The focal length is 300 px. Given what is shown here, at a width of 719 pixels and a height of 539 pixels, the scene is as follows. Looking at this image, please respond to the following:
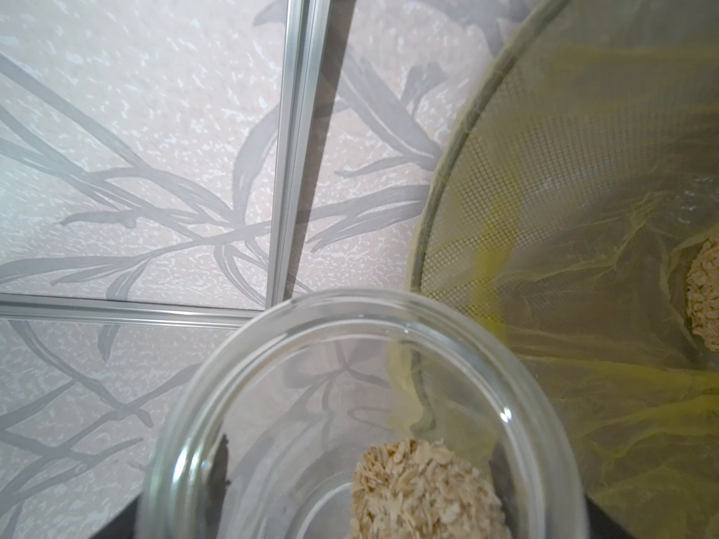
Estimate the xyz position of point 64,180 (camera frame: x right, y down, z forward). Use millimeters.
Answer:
(-356, -100, 364)

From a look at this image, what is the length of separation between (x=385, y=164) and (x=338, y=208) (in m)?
0.092

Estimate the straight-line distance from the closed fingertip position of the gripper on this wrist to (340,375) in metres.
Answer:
0.021

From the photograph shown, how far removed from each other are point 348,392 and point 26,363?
716 mm

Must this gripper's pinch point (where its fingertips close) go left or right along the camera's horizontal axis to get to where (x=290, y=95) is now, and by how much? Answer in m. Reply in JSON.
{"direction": "left", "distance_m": 0.059}

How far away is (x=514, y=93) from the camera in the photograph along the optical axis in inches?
6.36

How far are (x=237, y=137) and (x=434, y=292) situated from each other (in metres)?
0.266

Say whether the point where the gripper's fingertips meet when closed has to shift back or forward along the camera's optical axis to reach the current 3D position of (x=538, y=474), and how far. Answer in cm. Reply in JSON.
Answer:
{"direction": "back", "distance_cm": 1.9}

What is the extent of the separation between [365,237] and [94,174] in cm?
35.3

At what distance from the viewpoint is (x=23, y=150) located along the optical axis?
32.8 centimetres

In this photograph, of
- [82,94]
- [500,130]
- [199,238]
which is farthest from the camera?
[199,238]

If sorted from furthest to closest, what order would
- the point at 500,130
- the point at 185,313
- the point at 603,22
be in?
the point at 185,313 > the point at 500,130 > the point at 603,22

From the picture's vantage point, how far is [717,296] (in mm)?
255

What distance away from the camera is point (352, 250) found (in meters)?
0.509

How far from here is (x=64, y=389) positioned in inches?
20.24

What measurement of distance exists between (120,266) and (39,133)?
0.232 m

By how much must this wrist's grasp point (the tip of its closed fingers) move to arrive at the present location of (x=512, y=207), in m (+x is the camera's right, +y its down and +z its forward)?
(0.110, -0.093, 0.124)

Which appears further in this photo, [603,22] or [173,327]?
[173,327]

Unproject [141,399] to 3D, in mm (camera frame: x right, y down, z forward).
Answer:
(-391, 218, 538)

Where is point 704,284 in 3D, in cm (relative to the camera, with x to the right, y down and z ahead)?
(29.6, 1.2, 26.2)

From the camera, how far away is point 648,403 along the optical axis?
22.3 centimetres

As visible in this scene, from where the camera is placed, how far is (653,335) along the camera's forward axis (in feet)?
0.890

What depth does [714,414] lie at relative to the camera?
0.228 m

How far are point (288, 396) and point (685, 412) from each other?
0.301m

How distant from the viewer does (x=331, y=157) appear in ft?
1.191

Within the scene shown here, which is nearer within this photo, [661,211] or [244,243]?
[661,211]

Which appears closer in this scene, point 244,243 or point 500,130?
point 500,130
